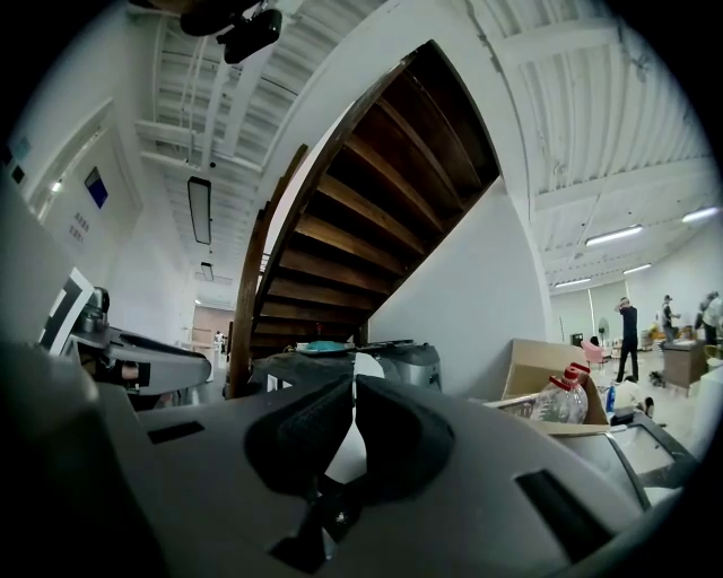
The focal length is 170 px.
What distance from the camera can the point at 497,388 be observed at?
3.213 ft

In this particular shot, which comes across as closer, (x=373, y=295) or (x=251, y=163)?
(x=251, y=163)

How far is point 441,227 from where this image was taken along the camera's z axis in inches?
54.95

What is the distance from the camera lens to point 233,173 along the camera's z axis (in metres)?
1.197

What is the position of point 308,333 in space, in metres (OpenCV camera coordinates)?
(-0.542, 0.449, 1.825)

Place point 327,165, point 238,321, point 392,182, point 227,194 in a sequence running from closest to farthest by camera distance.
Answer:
point 327,165 < point 392,182 < point 238,321 < point 227,194

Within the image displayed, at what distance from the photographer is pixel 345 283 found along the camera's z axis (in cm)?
146.8

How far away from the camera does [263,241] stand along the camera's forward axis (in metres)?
1.382

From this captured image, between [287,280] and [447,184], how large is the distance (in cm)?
145.2

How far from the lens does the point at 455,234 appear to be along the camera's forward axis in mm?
1401

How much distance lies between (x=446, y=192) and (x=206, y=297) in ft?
18.628

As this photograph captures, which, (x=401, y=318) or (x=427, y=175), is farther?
(x=401, y=318)

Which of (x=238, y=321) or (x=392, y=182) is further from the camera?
(x=238, y=321)

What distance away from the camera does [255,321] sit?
1.345 metres

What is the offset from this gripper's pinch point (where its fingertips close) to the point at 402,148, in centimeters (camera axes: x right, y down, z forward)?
(27.5, -92.0, 71.4)

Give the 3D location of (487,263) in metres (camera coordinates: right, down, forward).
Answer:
(1.073, -0.246, 1.203)

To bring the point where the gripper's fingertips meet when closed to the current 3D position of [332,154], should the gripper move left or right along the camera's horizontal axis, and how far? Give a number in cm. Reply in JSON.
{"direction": "left", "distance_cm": 11.6}

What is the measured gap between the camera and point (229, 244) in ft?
7.793

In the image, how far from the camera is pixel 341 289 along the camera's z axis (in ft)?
5.343

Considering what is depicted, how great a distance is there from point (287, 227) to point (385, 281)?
112.9 centimetres

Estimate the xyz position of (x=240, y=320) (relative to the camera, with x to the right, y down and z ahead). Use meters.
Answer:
(-0.967, 0.220, 1.231)

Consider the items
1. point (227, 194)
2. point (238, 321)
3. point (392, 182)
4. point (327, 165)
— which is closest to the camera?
point (327, 165)

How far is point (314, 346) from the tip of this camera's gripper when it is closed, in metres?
0.845

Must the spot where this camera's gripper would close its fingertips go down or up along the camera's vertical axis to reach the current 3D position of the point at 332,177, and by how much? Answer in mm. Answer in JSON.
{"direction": "up", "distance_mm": 730}

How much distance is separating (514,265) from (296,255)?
5.492 ft

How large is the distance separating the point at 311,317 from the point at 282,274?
55.8cm

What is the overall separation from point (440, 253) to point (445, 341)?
807mm
